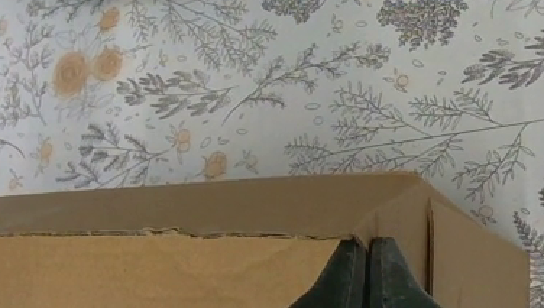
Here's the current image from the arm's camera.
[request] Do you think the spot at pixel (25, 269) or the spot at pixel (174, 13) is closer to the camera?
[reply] spot at pixel (25, 269)
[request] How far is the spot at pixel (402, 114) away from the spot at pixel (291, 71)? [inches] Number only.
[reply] 3.5
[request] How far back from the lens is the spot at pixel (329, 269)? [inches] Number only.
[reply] 4.8
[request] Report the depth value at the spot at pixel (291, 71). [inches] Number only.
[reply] 17.1
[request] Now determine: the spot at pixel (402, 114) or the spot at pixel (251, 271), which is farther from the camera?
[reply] spot at pixel (402, 114)
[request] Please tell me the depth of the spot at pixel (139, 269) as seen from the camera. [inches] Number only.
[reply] 9.0
